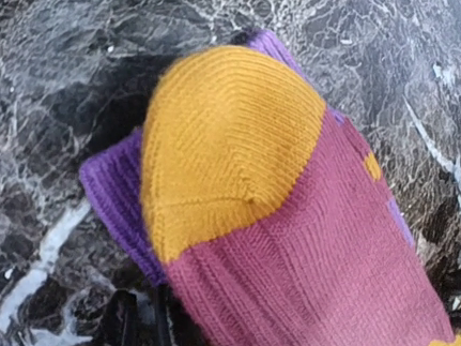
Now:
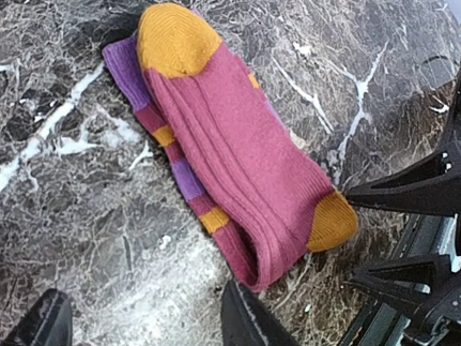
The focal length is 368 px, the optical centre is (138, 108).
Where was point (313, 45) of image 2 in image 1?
[458, 63]
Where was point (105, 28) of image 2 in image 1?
[100, 99]
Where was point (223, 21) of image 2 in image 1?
[330, 44]
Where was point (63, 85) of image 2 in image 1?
[24, 236]
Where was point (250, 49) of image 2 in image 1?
[375, 95]
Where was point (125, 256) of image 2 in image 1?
out of view
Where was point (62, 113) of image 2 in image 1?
[28, 288]
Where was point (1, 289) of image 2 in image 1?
out of view
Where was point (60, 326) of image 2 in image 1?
on the gripper
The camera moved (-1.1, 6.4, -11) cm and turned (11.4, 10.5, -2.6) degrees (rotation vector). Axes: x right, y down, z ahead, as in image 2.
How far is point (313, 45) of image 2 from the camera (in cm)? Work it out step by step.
Same point in image 1: (458, 63)
Lens distortion: too large to triangulate
Depth by eye ≈ 26.9 cm
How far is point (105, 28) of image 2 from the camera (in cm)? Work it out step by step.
Same point in image 1: (100, 99)
Lens distortion: small
Corrected for the turn = (100, 99) rotated by (-11.4, -10.5, 2.6) degrees = (27, 171)
Shift in y = 171 - 28 = 143 px
Pixels from centre = 171 - 108 = 63 px
Depth = (focal length · move down - pixels from centre · move ahead) / shift = (368 · 6.4 - 63 · (-11)) / 143 = (2355.2 - (-693)) / 143 = 3048.2 / 143 = 21.3 cm
